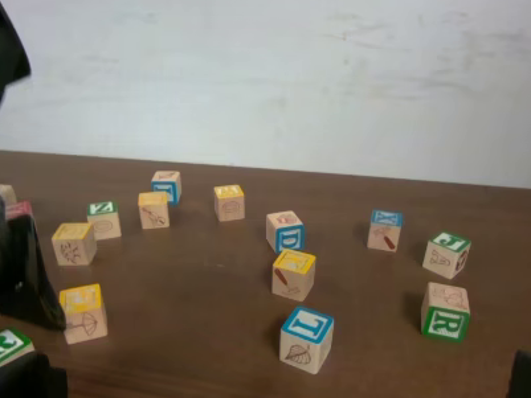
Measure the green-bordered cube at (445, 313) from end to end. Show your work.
Real size ≈ 4.2 cm
Opposite edges: (441, 337), (450, 286)
Size in the image = √((450 - 441)² + (337 - 286)²) = 52 px
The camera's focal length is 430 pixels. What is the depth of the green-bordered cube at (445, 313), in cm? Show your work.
Distance = focal length · real size / size in the image = 430 · 4.2 / 52 = 34.7 cm
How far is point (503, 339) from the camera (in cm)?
34.3
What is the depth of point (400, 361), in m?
0.32
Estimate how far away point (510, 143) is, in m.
0.56
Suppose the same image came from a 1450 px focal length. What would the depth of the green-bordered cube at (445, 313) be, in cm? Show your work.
Distance = focal length · real size / size in the image = 1450 · 4.2 / 52 = 117.1 cm
